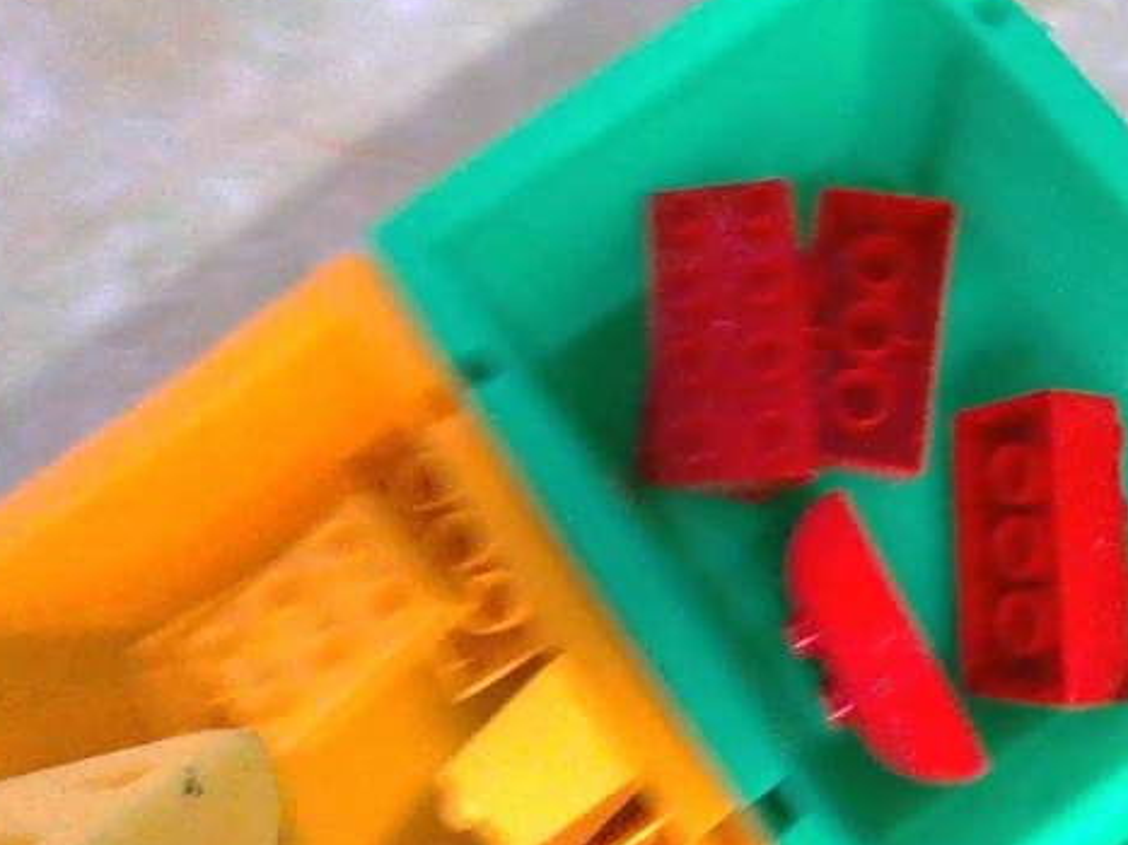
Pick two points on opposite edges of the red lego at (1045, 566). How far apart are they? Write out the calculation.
Real span ≈ 6.3 cm
Endpoints: (1038, 394), (1052, 703)
Span in the image = √((1052 − 1038)² + (703 − 394)²) = 309 px
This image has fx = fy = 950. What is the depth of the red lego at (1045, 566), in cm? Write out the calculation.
Distance = focal length × real span / span in the image = 950 × 6.3 / 309 = 19.4 cm
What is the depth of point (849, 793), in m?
0.216
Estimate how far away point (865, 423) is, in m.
0.213
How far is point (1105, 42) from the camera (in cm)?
24.7
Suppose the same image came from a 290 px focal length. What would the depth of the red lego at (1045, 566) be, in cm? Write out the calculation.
Distance = focal length × real span / span in the image = 290 × 6.3 / 309 = 5.9 cm
